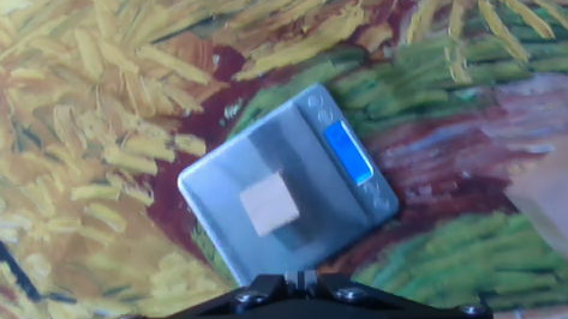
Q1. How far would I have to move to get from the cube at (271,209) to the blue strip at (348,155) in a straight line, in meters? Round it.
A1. 0.07m

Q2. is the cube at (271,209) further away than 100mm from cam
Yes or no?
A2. Yes

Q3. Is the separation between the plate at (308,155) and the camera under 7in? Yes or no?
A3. No

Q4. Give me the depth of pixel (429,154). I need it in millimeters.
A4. 382mm

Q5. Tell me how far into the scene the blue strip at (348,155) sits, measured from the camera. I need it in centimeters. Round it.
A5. 38cm

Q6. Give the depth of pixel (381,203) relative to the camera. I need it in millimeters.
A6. 376mm

